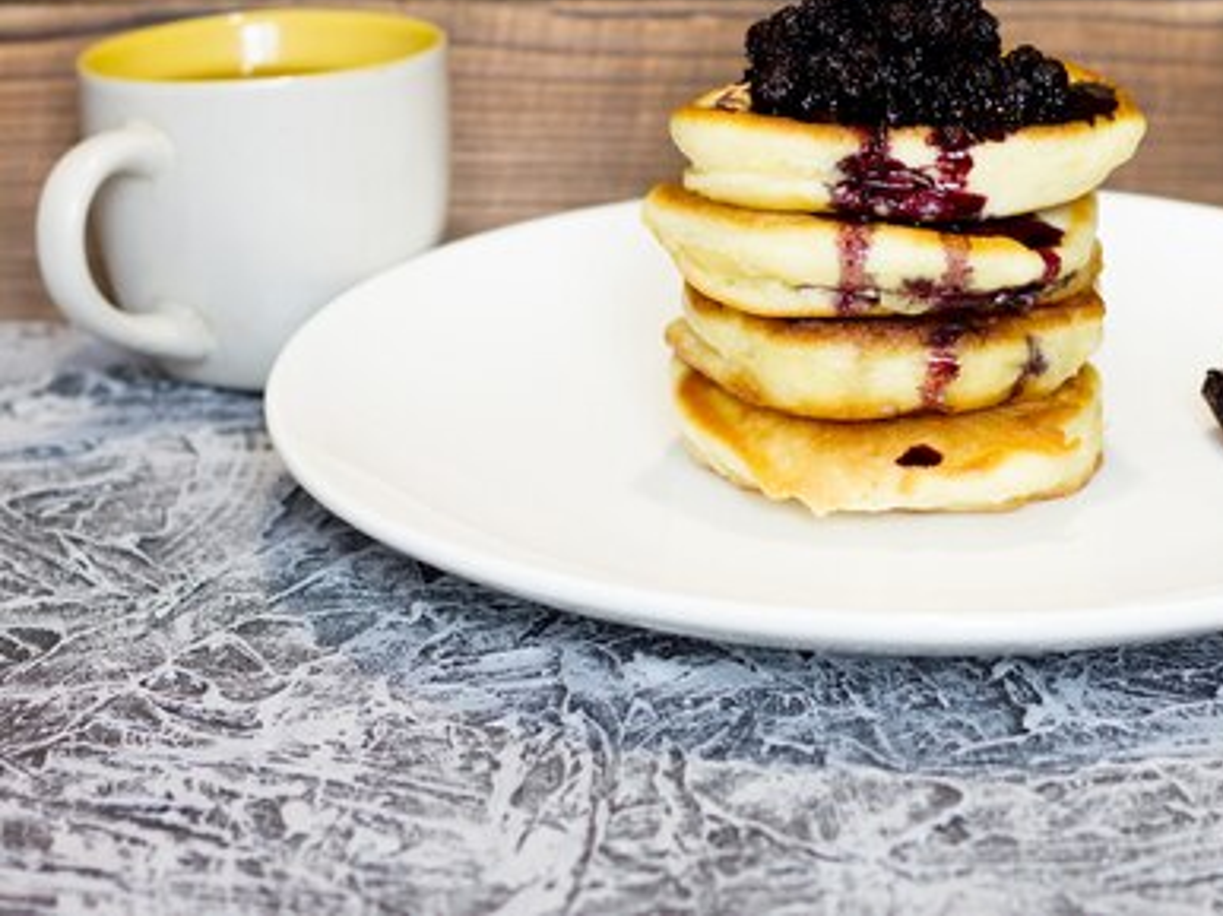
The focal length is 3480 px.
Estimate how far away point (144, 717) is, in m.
0.66
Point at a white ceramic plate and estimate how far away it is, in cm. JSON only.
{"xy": [1151, 546], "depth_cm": 69.8}
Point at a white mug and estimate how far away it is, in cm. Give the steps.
Position in the image: (245, 179)
Edge pixels: (55, 302), (445, 49)
Span in the image = √((445 - 55)² + (302 - 49)²) = 465 px
Actual span ≈ 10.8 cm
Depth = focal length · actual span / span in the image = 3480 · 10.8 / 465 = 80.8 cm
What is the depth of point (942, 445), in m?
0.71
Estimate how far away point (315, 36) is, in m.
0.86
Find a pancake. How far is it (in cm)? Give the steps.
Position in the image: (891, 163)
Edge pixels: (676, 144), (1120, 163)
Span in the image = √((1120 - 676)² + (163 - 144)²) = 444 px
Actual span ≈ 9.0 cm
Depth = focal length · actual span / span in the image = 3480 · 9.0 / 444 = 70.5 cm
